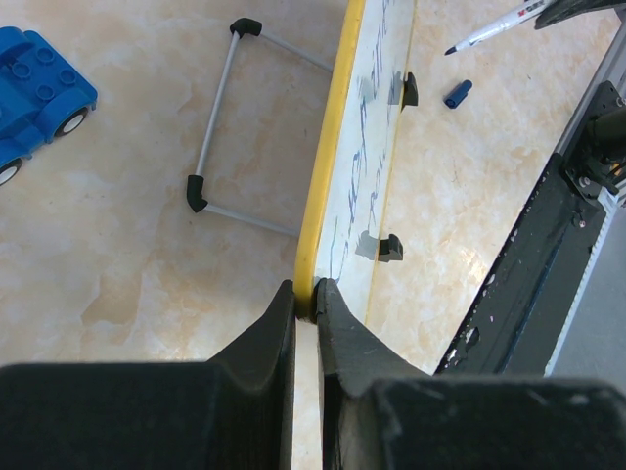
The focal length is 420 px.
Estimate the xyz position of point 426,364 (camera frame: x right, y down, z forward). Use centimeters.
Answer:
(10.2, 11.6, 37.8)

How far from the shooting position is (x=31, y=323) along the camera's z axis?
0.238 meters

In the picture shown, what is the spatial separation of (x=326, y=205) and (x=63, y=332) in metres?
0.199

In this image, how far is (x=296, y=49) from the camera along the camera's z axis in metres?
0.346

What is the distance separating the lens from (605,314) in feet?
1.701

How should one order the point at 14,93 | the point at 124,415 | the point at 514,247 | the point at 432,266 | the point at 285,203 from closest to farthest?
the point at 124,415 → the point at 14,93 → the point at 285,203 → the point at 432,266 → the point at 514,247

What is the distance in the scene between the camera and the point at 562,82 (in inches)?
21.70

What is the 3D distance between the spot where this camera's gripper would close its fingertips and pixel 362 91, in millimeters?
82

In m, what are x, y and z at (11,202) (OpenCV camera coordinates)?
(-0.175, -0.019, 0.240)

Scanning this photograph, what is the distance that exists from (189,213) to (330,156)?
0.588ft

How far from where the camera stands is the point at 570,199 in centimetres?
51.8

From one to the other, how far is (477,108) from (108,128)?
371mm

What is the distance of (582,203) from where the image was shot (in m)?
0.525

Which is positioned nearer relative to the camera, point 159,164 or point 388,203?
point 159,164

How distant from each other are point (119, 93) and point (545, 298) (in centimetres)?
45.7

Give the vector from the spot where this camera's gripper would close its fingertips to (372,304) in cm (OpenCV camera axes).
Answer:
(5.1, 3.8, 20.6)

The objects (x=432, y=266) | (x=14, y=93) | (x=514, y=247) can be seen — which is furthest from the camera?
(x=514, y=247)

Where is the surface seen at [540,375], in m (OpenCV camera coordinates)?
(0.239, 0.148, 0.443)

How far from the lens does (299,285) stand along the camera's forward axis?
0.422 ft

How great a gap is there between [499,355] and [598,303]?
0.190 meters

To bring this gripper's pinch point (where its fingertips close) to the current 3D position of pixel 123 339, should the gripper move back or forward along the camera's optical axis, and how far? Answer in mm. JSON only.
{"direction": "forward", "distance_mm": 111}

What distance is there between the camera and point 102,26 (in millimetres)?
278

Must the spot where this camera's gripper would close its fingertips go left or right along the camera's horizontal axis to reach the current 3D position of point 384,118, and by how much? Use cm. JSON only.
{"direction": "right", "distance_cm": 4.6}

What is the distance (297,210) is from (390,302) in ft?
0.383

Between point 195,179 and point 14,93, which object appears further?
point 195,179

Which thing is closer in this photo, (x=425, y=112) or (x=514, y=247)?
(x=425, y=112)

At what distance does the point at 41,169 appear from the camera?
250mm
